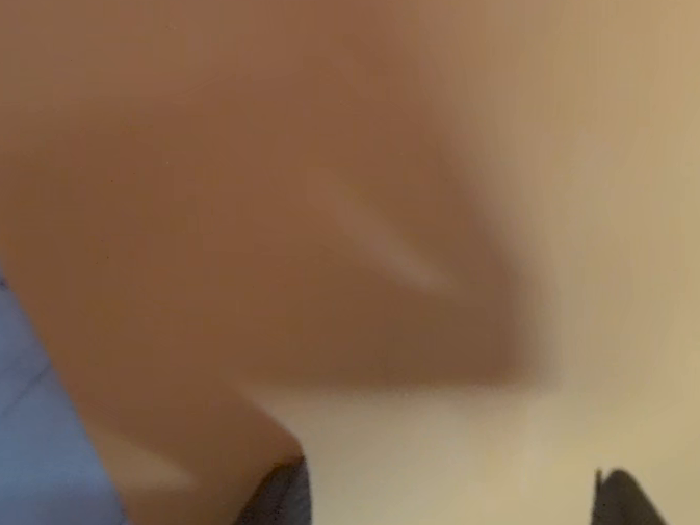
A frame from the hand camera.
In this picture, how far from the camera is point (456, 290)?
~9.8 cm
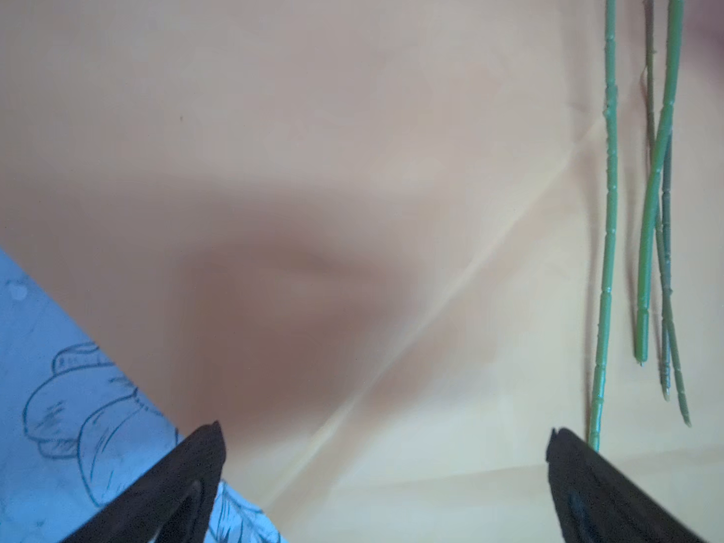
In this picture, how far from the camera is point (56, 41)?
~12.8 cm
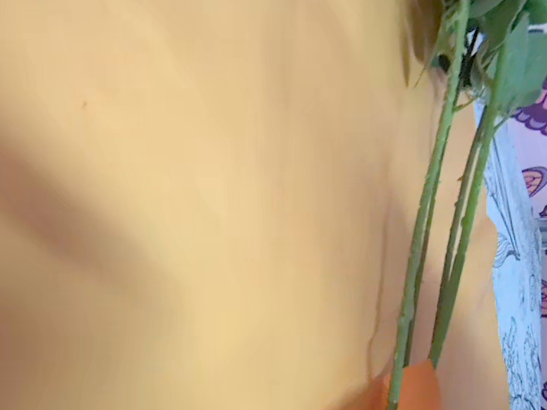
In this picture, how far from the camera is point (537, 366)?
~78.5 cm
